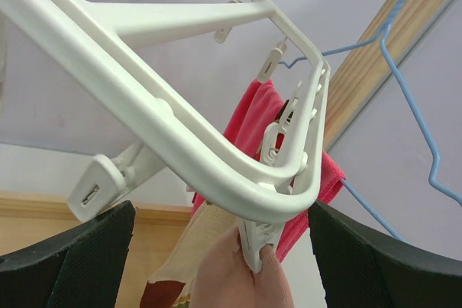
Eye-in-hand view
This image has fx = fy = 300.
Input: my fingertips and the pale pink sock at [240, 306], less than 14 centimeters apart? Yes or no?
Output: Yes.
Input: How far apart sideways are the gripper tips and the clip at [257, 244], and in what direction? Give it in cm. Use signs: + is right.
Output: +1.9
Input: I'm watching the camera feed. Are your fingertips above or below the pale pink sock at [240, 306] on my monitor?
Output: Above.
